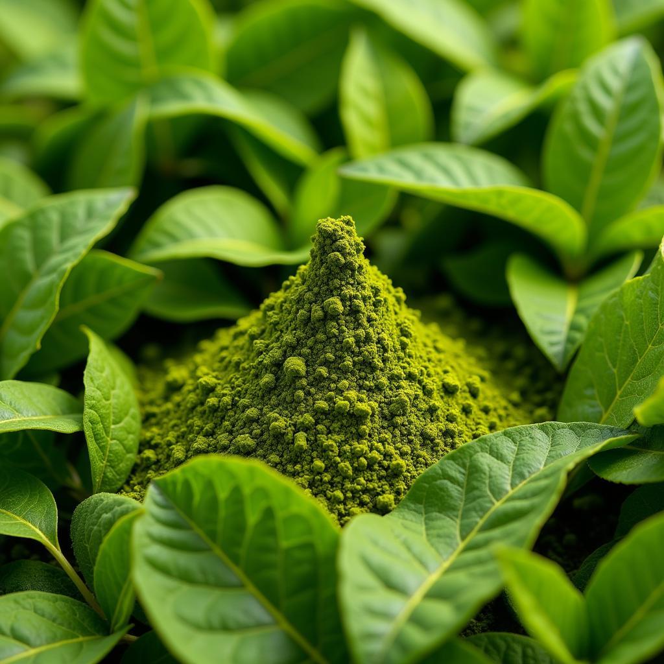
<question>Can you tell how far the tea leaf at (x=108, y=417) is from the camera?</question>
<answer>Around 32 centimeters</answer>
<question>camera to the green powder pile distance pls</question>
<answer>Around 31 centimeters</answer>
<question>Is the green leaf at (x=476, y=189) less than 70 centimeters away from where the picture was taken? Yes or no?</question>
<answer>Yes</answer>
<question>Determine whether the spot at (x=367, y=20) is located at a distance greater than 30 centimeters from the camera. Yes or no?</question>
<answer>Yes</answer>
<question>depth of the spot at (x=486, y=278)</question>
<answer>Around 40 centimeters</answer>
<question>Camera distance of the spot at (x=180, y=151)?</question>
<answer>Around 43 centimeters</answer>
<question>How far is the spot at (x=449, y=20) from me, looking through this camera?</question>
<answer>Around 44 centimeters</answer>
